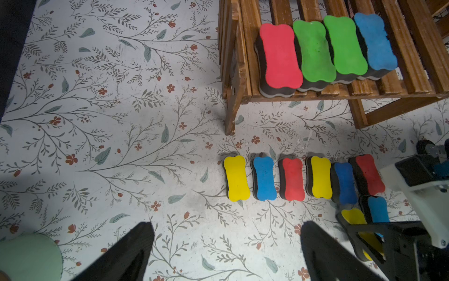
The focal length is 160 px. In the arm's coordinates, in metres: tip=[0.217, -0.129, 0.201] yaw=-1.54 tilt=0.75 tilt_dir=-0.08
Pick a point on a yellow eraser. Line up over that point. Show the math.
Yellow eraser: pixel (234, 164)
Going straight down, the gripper lands at: (213, 202)
Offset right in the image ≈ 0.036 m
Offset up in the image ≈ 0.060 m
Image right, in the arm's axes = (cos(yaw), sin(yaw)) = (cos(-1.54), sin(-1.54)) = (0.031, -1.000)
Image up, in the arm's axes = (-sin(yaw), cos(yaw)) = (1.000, 0.031)
Move = offset right × image right + offset up × image up = 0.036 × (0.031, -1.000) + 0.060 × (1.000, 0.031) = (0.061, -0.034) m
New position = tip + move = (0.217, -0.129) + (0.061, -0.034) = (0.278, -0.163) m
Length of the move = √(0.061² + (-0.034)²) = 0.070 m
Lined up before the move (within 0.02 m)? 0.070 ≥ 0.02, so no
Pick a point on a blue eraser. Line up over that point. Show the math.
Blue eraser: pixel (265, 192)
Going straight down, the gripper lands at: (213, 202)
Offset right in the image ≈ 0.091 m
Offset up in the image ≈ 0.015 m
Image right, in the arm's axes = (cos(yaw), sin(yaw)) = (cos(-1.54), sin(-1.54)) = (0.031, -1.000)
Image up, in the arm's axes = (-sin(yaw), cos(yaw)) = (1.000, 0.031)
Move = offset right × image right + offset up × image up = 0.091 × (0.031, -1.000) + 0.015 × (1.000, 0.031) = (0.018, -0.091) m
New position = tip + move = (0.217, -0.129) + (0.018, -0.091) = (0.235, -0.220) m
Length of the move = √(0.018² + (-0.091)²) = 0.093 m
Lined up before the move (within 0.02 m)? 0.093 ≥ 0.02, so no
